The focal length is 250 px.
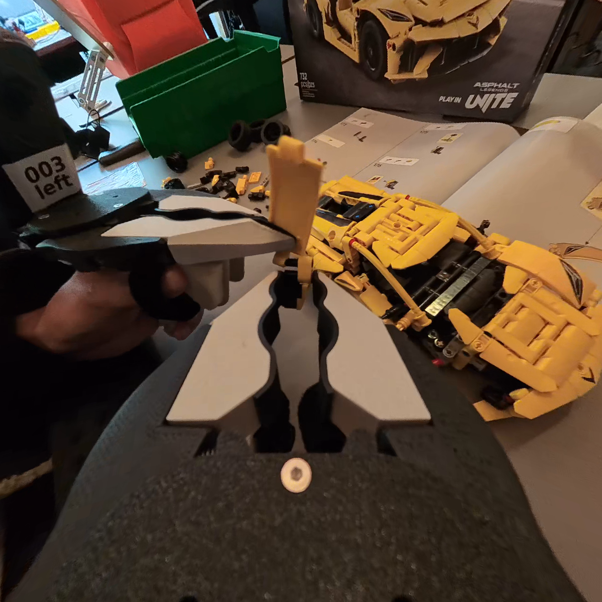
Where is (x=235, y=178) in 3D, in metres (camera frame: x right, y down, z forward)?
(-0.106, -0.200, 0.412)

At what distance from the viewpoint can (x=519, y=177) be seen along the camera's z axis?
240mm

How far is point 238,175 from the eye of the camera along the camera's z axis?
0.416 meters

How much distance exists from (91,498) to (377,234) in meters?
0.195

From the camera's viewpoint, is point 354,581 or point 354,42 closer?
point 354,581

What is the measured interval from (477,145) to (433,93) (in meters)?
0.140

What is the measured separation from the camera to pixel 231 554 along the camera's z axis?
0.040 metres

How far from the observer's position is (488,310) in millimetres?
178

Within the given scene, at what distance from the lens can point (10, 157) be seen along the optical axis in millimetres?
136

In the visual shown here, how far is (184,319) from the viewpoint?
0.167 metres

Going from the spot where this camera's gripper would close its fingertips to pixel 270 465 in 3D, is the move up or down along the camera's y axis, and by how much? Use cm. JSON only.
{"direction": "down", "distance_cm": 4.8}

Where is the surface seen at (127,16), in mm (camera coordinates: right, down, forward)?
(-470, -770, 685)

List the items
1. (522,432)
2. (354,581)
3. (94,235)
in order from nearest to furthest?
(354,581) → (94,235) → (522,432)

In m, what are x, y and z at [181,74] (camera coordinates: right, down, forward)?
(-0.256, -0.485, 0.540)

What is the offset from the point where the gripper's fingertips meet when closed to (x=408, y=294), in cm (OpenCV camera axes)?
(7.4, 1.1, 2.0)

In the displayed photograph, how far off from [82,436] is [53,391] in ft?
0.159

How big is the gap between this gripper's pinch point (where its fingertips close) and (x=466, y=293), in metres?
0.120

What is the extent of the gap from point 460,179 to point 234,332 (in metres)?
0.312

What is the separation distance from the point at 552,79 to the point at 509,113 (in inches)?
5.50

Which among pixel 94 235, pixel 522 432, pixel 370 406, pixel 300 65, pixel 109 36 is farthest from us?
pixel 109 36

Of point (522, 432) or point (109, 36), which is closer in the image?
point (522, 432)

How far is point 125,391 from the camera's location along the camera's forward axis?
8.43 inches

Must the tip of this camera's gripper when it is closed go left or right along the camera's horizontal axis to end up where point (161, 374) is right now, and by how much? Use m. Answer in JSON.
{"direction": "left", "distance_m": 0.041}

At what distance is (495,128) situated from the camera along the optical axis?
305 mm

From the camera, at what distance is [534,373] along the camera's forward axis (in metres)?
0.147

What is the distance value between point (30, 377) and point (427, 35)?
56.6 cm

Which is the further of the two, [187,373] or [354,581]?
[187,373]
